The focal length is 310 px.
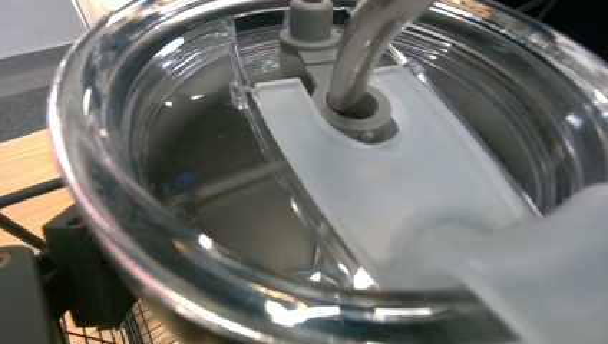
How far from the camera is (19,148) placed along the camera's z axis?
0.270 m

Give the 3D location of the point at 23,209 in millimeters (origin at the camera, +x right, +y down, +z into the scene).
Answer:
(-212, 29, 234)

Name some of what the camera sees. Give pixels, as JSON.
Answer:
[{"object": "clear lid", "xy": [215, 178]}, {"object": "bent metal straw", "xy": [359, 49]}]

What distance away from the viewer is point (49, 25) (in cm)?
126.5

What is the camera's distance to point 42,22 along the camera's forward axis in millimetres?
1248

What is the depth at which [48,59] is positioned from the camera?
1.364m

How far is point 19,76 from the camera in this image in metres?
1.295

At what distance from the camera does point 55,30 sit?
50.78 inches

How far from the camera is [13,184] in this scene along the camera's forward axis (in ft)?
0.809

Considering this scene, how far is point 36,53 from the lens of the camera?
138.2cm

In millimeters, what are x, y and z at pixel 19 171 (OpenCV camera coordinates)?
(-235, -1, 255)
